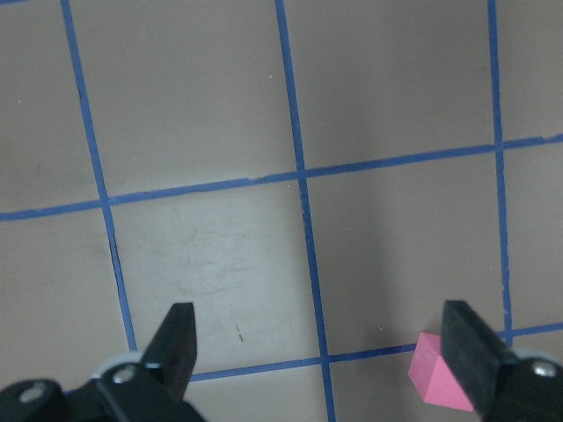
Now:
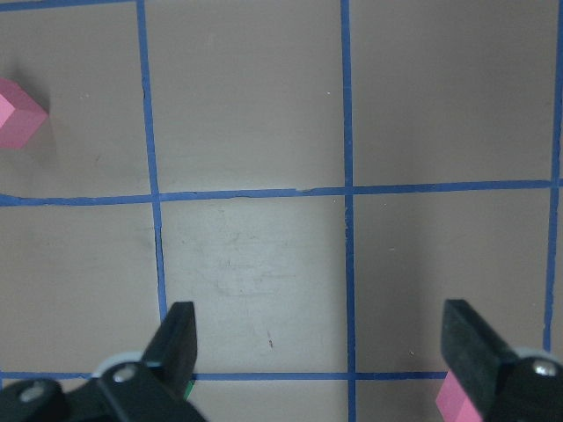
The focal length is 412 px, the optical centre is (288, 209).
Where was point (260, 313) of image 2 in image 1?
[227, 308]
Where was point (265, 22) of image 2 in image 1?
[198, 11]
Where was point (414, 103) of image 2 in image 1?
[356, 81]
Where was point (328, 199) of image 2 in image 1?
[282, 185]
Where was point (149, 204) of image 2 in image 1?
[99, 209]
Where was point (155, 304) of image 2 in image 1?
[117, 312]
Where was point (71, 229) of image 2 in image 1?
[18, 244]
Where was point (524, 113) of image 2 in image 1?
[463, 82]
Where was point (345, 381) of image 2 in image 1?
[319, 366]
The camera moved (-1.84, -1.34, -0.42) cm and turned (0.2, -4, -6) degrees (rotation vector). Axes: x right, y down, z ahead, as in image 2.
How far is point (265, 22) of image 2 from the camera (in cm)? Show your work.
Same point in image 1: (198, 11)
Lens distortion: small
With the camera's turn undone = (198, 11) rotated by (-0.2, 4, 6) degrees = (249, 8)
Parallax in x = 249 − 265 = -16 px
Pixels from centre = 249 − 288 = -39 px
Depth = (focal length × move right − pixels from centre × move ahead) ÷ parallax = (412 × (-1.84) − (-39) × (-0.42)) ÷ (-16) = (-758.08 − 16.38) ÷ (-16) = -774.46 ÷ (-16) = 48.4 cm
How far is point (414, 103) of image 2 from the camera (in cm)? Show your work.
Same point in image 1: (356, 81)
Lens distortion: small
With the camera's turn undone = (356, 81) rotated by (-0.2, 4, 6) degrees = (399, 90)
Parallax in x = 399 − 414 = -15 px
Pixels from centre = 399 − 288 = 111 px
Depth = (focal length × move right − pixels from centre × move ahead) ÷ parallax = (412 × (-1.84) − 111 × (-0.42)) ÷ (-15) = (-758.08 − (-46.62)) ÷ (-15) = -711.46 ÷ (-15) = 47.4 cm
